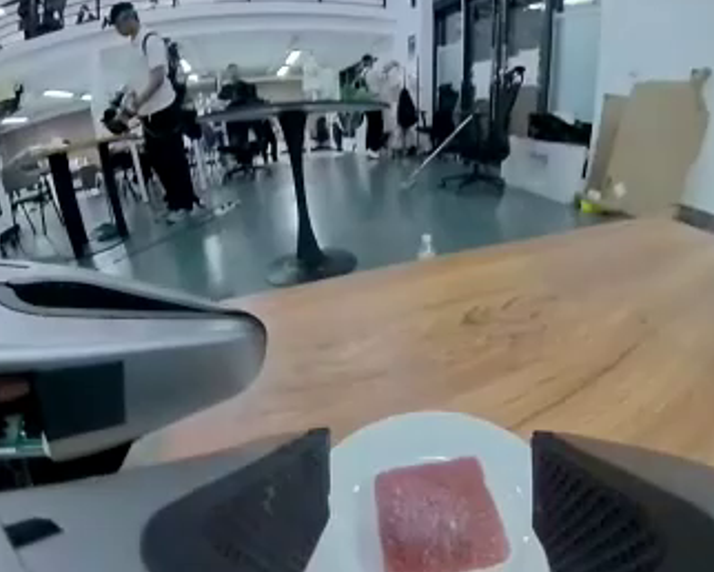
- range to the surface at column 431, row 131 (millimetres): 4774
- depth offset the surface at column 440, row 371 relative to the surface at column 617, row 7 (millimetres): -1529
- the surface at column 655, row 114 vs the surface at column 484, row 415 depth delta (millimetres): 1575
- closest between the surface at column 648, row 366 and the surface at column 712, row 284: surface at column 648, row 366
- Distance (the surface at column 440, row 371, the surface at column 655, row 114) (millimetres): 3070
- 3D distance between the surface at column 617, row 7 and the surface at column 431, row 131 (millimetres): 3147
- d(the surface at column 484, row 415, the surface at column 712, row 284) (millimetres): 446
